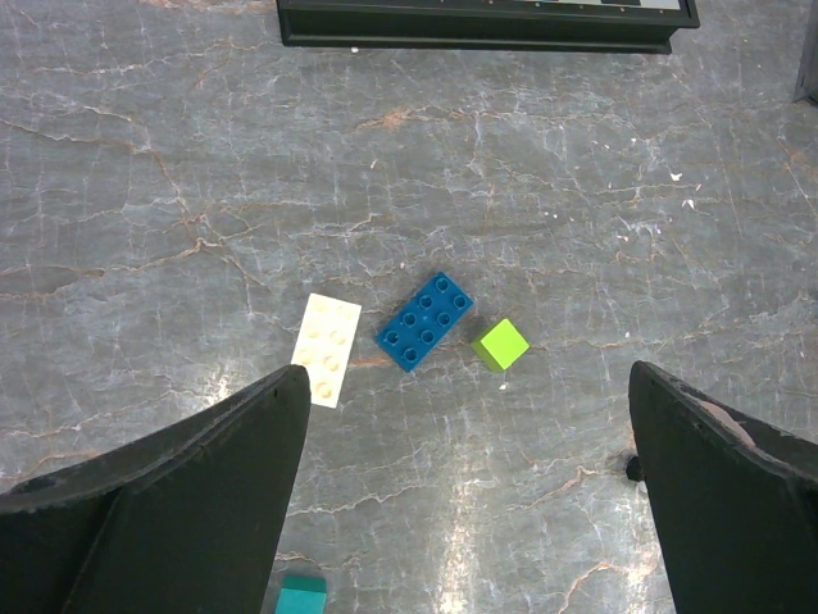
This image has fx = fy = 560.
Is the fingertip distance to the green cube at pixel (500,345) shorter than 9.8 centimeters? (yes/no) no
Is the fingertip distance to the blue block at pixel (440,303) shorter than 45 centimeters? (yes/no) yes
